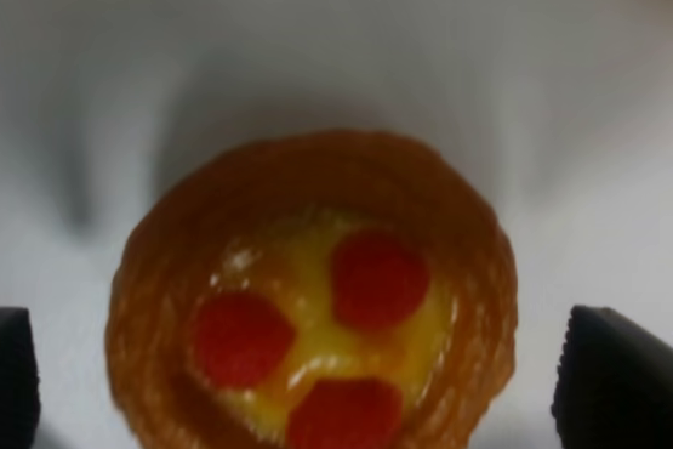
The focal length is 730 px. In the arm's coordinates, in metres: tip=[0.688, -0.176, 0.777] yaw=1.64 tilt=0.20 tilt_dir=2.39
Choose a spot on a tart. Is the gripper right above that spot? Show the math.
Tart: pixel (312, 303)
Spot straight below the gripper: (310, 368)
Error right in the image ≈ 0.000 m
Error up in the image ≈ 0.012 m
Image right, in the arm's axes = (cos(yaw), sin(yaw)) = (cos(1.64), sin(1.64)) = (-0.069, 0.998)
Image up, in the arm's axes = (-sin(yaw), cos(yaw)) = (-0.998, -0.069)
Move = error right × image right + error up × image up = 0.000 × (-0.069, 0.998) + 0.012 × (-0.998, -0.069) = (-0.012, -0.001) m
Goal = tip + move = (0.688, -0.176) + (-0.012, -0.001) = (0.676, -0.177) m
Length of the move = √((-0.012)² + (-0.001)²) = 0.012 m
Lined up (within 0.02 m)? 0.012 < 0.02, so yes
